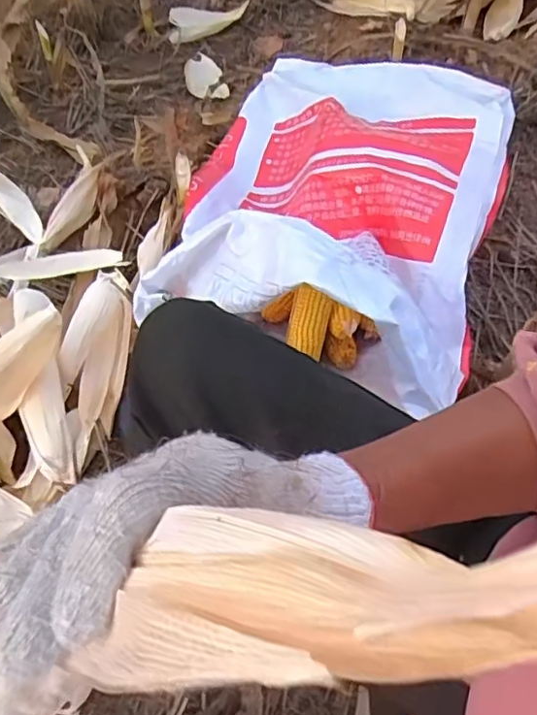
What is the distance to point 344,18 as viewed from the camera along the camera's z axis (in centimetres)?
159.4

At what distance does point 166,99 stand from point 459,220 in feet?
3.08

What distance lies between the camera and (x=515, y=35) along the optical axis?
1.44 metres

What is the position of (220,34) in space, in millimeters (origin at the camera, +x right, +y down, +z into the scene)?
(-131, -893, 1600)

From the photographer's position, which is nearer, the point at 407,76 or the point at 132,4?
the point at 407,76

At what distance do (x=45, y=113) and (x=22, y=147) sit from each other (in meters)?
0.16

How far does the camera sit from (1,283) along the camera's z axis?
38.25 inches

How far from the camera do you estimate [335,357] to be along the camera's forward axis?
2.955 ft

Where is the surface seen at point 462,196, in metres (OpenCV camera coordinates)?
(0.279, -0.232, 0.861)

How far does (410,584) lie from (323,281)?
525 mm

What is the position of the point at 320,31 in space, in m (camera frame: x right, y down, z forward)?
(0.146, -0.905, 1.619)

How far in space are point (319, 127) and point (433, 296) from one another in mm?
396

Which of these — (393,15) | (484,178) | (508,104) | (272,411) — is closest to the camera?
(272,411)

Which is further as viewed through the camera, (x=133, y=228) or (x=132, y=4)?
(x=132, y=4)

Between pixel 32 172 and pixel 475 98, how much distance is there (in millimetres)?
947

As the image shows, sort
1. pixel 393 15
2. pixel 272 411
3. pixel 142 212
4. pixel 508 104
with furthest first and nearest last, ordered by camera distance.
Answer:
pixel 393 15, pixel 142 212, pixel 508 104, pixel 272 411

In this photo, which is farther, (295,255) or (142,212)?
(142,212)

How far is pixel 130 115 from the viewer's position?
54.53 inches

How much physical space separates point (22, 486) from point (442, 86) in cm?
93.1

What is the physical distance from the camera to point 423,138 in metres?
0.96

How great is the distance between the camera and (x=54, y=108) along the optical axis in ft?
4.72

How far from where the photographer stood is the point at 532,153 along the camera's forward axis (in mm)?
1233

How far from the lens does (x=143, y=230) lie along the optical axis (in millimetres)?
1135
